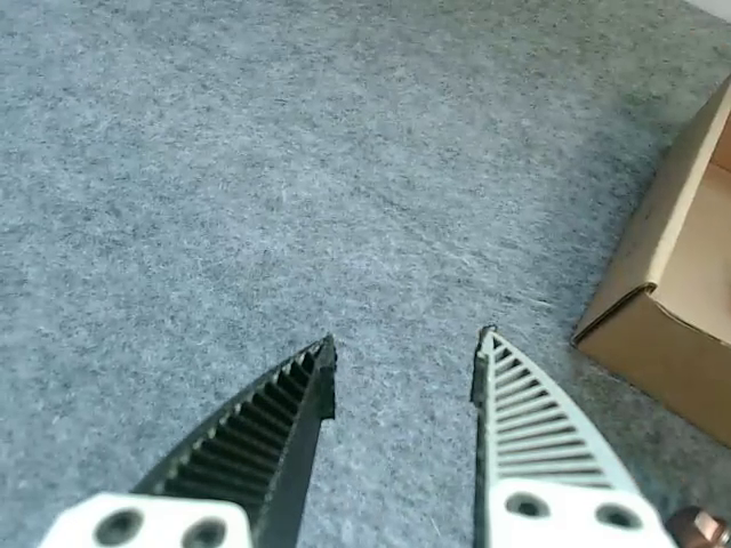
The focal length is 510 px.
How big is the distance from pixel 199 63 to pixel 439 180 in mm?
138

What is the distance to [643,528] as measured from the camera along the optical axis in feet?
0.238

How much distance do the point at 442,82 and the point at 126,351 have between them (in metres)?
0.207

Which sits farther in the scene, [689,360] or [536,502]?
[689,360]

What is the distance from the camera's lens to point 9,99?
0.783ft

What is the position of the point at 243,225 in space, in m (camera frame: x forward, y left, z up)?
(0.219, 0.052, 0.020)

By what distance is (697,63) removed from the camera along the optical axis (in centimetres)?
32.2

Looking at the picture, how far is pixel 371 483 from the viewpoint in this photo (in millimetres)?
172

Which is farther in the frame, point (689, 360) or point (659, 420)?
point (659, 420)

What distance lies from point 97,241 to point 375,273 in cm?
11.2

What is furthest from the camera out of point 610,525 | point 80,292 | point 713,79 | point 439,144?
point 713,79

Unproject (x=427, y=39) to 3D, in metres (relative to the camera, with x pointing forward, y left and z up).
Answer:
(0.300, -0.035, 0.135)

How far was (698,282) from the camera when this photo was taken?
0.228 meters

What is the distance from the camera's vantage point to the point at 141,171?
0.743ft

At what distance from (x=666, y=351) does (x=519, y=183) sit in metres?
0.105

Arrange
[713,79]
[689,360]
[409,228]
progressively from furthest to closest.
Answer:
[713,79] > [409,228] > [689,360]

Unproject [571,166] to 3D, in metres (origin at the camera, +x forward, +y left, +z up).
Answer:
(0.261, -0.103, 0.054)

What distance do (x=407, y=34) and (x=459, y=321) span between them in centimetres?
18.4

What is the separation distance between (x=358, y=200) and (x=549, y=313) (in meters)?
0.096

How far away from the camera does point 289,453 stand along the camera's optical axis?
3.70 inches

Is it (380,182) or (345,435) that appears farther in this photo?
(380,182)

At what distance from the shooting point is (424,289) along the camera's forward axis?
213 millimetres

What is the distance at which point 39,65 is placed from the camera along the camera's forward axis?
0.252m
